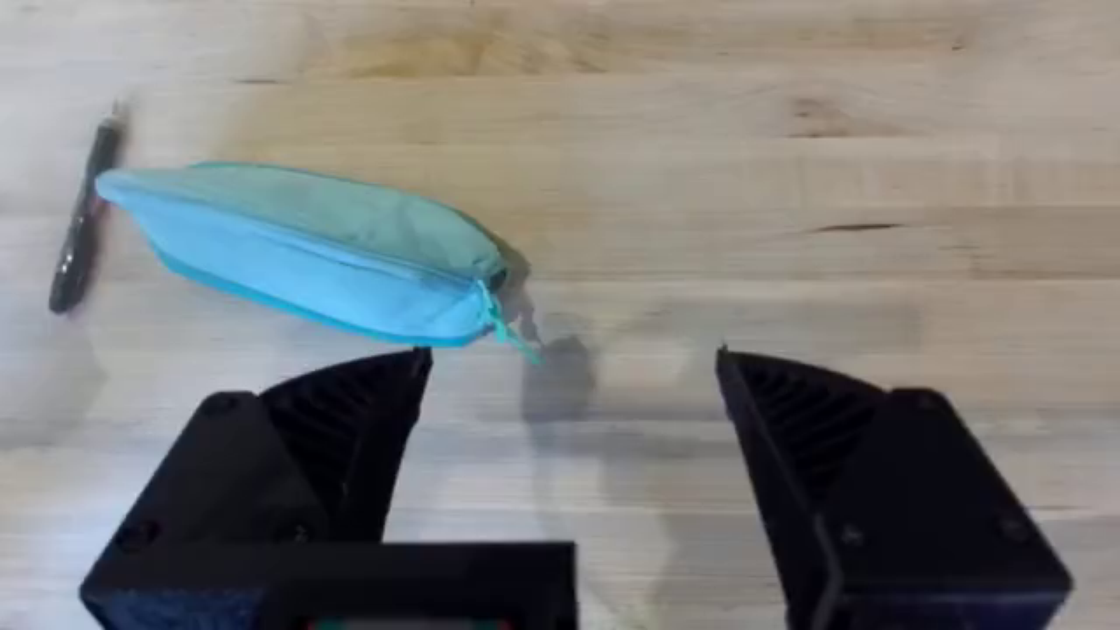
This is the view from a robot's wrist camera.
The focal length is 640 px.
Prompt: What's the biggest dimension of the light blue fabric zip pouch in cm? Round it.
Response: 21 cm

Prompt: How much jaw opening does the light blue fabric zip pouch require in cm? Round it.
Response: 8 cm

